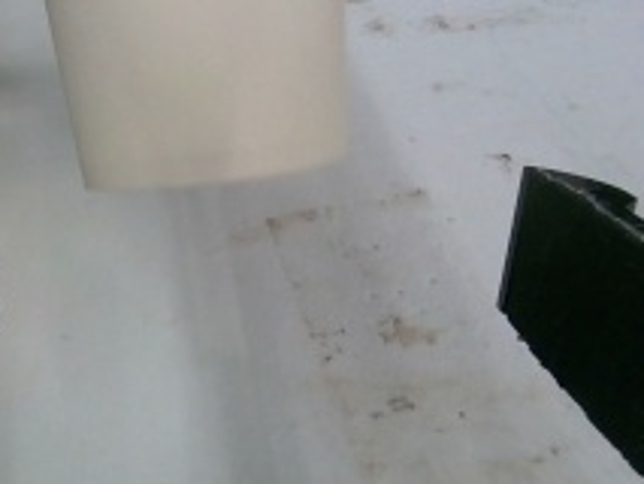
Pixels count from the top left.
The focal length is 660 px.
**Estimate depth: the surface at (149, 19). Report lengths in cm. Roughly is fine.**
11 centimeters

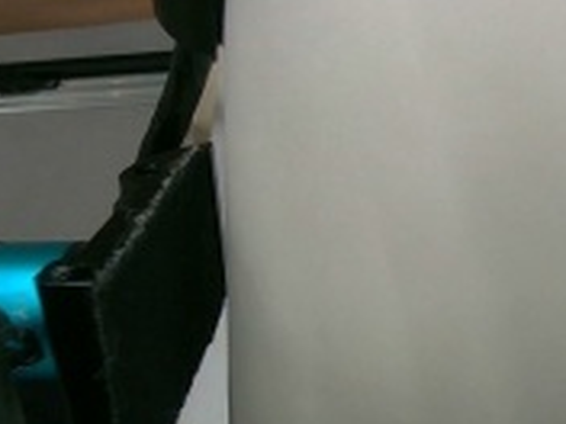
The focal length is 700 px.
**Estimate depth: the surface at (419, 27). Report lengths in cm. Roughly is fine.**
7 centimeters

